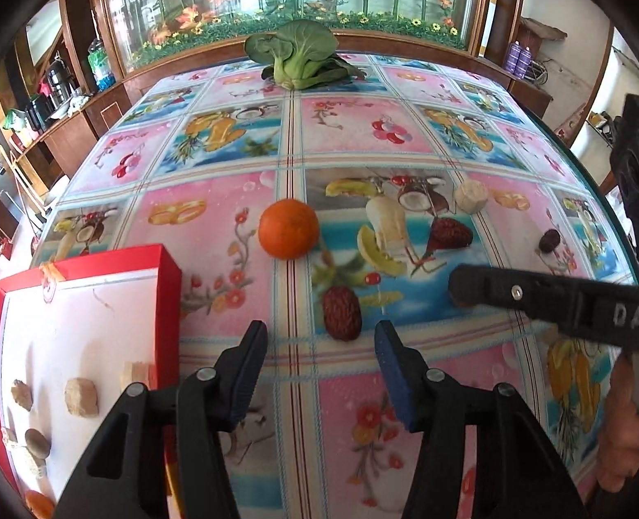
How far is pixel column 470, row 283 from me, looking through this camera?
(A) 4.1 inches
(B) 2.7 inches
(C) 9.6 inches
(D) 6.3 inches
(A) 4.1 inches
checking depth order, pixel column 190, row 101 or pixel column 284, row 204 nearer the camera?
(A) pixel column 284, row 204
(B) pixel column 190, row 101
(A) pixel column 284, row 204
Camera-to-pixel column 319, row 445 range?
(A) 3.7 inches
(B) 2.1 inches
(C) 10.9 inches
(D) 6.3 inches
(A) 3.7 inches
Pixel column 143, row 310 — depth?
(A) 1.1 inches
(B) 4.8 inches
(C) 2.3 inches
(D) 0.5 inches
(B) 4.8 inches
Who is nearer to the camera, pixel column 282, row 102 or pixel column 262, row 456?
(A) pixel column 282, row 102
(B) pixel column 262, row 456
(B) pixel column 262, row 456
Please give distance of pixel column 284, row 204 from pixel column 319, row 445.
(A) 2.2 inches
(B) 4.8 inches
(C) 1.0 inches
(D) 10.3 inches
(B) 4.8 inches
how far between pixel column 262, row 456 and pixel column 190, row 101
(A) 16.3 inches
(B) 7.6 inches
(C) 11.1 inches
(A) 16.3 inches
